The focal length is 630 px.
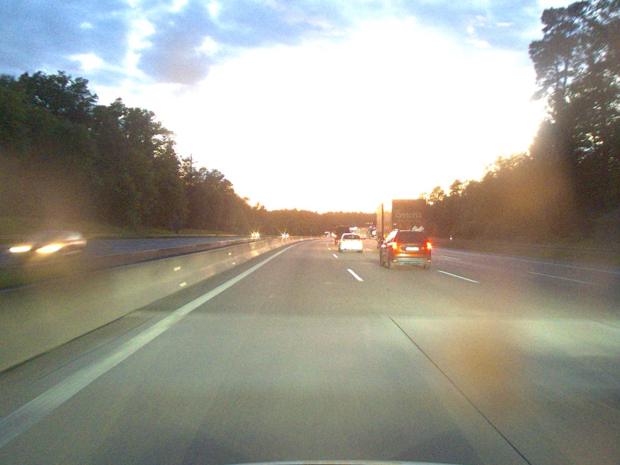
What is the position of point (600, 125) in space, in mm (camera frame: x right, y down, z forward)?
(31870, -11176, 68150)

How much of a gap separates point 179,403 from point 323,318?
5971mm

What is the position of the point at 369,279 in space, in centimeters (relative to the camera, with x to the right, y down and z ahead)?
(200, 153, 2111)

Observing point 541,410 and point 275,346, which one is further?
point 275,346

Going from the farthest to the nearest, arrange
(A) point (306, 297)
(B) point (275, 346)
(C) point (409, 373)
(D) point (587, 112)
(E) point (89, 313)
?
(D) point (587, 112) → (A) point (306, 297) → (E) point (89, 313) → (B) point (275, 346) → (C) point (409, 373)

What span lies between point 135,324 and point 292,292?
6492mm

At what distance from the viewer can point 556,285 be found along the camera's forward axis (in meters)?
19.6

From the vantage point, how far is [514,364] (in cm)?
764

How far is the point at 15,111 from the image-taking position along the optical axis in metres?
79.4

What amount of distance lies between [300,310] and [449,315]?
2.92 metres

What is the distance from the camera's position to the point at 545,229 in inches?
2897

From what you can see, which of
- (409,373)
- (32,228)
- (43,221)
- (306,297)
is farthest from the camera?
(43,221)

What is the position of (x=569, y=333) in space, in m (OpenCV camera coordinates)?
(4.16, 1.55, 9.99)

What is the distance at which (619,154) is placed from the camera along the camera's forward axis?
69859 mm

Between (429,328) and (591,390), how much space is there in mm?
4222

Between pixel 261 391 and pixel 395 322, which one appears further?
pixel 395 322

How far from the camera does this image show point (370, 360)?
7.70 m

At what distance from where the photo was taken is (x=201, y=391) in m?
6.16

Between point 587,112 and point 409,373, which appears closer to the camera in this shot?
point 409,373

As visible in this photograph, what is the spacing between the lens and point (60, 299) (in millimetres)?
8719

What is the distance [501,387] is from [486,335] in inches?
133

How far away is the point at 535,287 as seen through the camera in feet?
61.7

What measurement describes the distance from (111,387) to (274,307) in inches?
265
